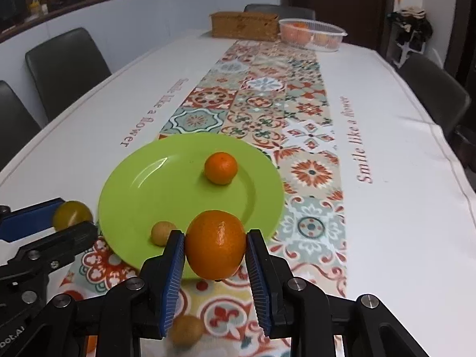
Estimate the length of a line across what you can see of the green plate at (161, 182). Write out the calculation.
Real size ≈ 22.1 cm
Opposite edges: (98, 215), (278, 173)
Size in pixels = √((278 − 98)² + (215 − 173)²) = 185 px
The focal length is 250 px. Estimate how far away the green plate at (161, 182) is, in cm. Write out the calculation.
Depth = focal length × real size ÷ size in pixels = 250 × 22.1 ÷ 185 = 29.9 cm
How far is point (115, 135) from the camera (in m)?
0.42
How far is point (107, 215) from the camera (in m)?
0.27
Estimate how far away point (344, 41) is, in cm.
186.4
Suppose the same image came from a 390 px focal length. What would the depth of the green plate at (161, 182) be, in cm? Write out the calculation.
Depth = focal length × real size ÷ size in pixels = 390 × 22.1 ÷ 185 = 46.6 cm
